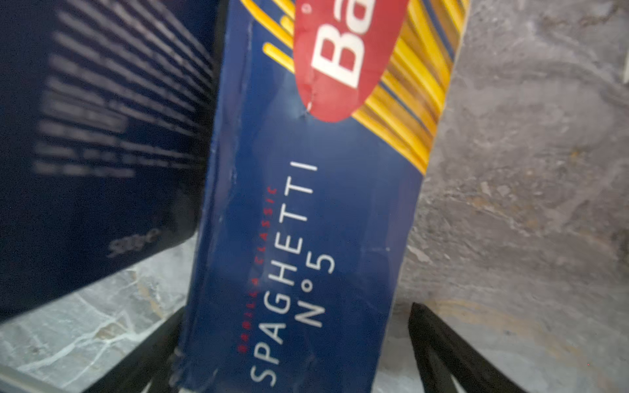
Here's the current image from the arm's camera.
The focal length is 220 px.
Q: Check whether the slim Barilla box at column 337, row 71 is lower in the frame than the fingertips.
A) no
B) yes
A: A
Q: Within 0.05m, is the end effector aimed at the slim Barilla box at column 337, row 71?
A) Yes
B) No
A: B
